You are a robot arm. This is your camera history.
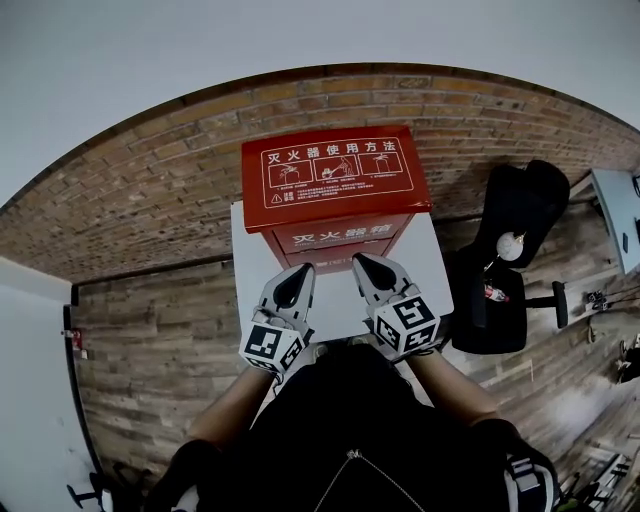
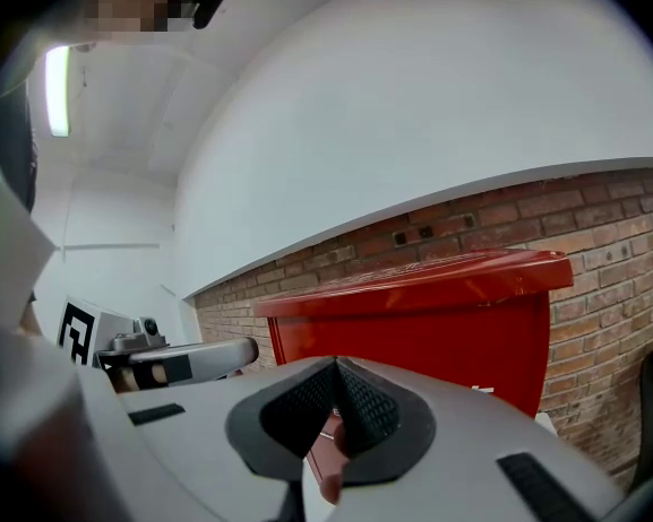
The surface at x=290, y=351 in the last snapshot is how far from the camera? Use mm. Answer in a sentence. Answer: The depth is 217 millimeters.
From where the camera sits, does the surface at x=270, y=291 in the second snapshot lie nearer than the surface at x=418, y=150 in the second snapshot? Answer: No.
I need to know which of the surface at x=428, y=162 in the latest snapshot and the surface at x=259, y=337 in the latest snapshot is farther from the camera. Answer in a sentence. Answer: The surface at x=259, y=337 in the latest snapshot lies farther out.
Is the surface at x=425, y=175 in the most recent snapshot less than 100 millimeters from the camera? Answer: No.
